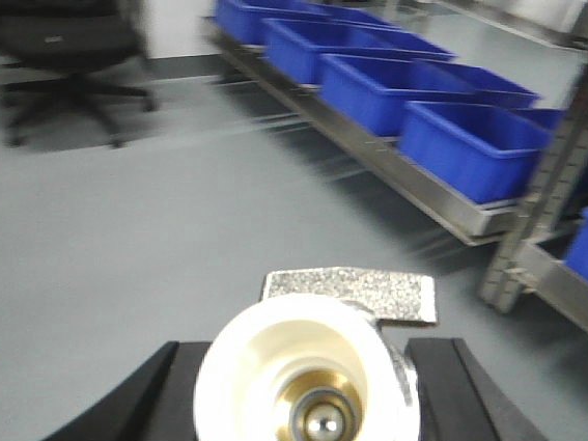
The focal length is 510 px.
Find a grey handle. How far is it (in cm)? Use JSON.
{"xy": [348, 294], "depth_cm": 12.5}
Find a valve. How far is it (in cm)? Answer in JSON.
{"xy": [306, 401], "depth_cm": 10.7}
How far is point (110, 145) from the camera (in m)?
2.05
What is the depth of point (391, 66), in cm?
201.0
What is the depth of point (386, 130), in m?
1.73
